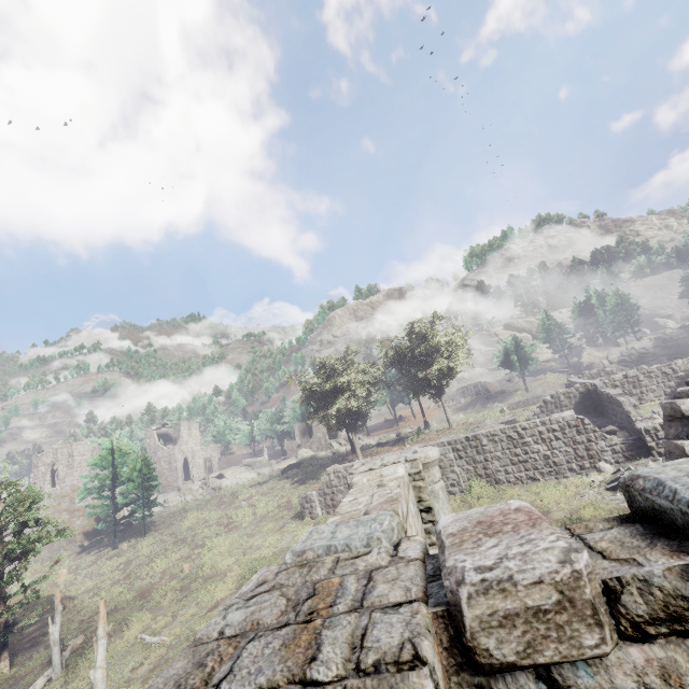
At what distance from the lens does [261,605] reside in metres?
2.02

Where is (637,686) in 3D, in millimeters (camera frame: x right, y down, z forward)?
(1165, 1357, 1368)

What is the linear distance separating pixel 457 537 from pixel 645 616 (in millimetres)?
768

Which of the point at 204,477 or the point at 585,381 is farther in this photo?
the point at 204,477

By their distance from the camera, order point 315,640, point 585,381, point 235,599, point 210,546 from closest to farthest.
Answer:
point 315,640 < point 235,599 < point 210,546 < point 585,381

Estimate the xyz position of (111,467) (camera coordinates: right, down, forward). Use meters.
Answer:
(-22.39, 11.84, 33.09)

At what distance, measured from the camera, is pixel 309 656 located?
143 centimetres

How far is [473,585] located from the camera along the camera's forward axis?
149 cm

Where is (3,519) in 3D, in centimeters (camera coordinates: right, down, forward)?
(-1790, 919, 1809)

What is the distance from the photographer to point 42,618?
22.2 m

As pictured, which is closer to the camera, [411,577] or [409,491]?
[411,577]

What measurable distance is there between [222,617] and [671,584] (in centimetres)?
221

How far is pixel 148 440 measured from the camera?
58.0m

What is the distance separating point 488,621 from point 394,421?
2738 inches

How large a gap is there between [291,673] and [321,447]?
55258mm

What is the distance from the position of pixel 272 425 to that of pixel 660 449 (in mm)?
69567

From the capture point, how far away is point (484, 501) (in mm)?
17391

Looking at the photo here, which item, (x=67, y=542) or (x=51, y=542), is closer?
(x=51, y=542)

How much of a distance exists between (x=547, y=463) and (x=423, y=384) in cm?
1383

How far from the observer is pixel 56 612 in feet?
52.5

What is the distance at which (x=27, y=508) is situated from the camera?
18.8m

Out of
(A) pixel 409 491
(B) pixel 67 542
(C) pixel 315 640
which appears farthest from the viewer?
(B) pixel 67 542

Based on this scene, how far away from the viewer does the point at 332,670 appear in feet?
4.32
